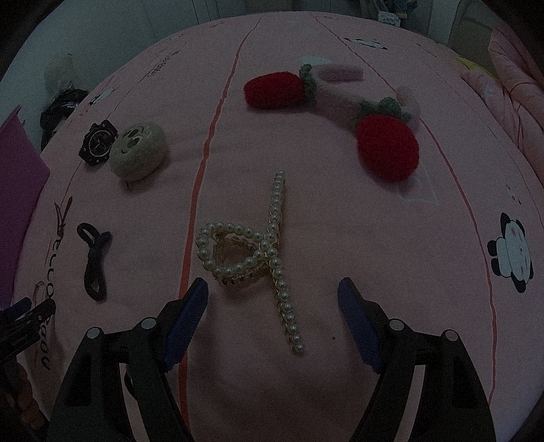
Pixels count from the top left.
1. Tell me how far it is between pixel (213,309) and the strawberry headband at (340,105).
Approximately 201 mm.
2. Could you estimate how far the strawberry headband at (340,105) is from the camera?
Approximately 165 mm.
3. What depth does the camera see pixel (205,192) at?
Approximately 160 mm.
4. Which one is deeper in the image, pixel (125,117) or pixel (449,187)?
Pixel (125,117).
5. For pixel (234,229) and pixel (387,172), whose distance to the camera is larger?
Pixel (387,172).
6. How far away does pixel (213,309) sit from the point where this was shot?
Approximately 121 mm.
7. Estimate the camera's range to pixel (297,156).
Approximately 166 mm.
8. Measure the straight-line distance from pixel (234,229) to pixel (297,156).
Approximately 90 mm.
